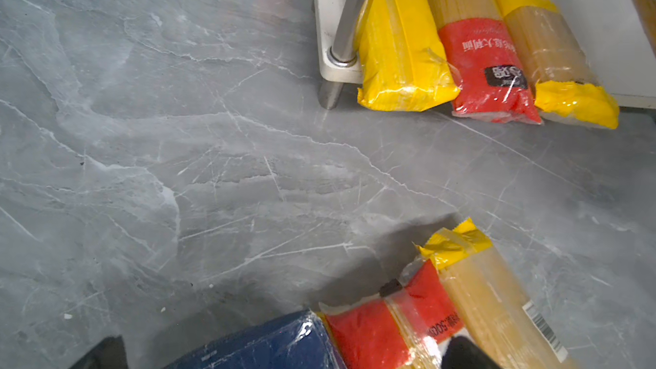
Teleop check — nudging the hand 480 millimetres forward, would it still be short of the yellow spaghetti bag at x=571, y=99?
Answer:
Nope.
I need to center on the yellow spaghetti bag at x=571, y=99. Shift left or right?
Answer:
Right.
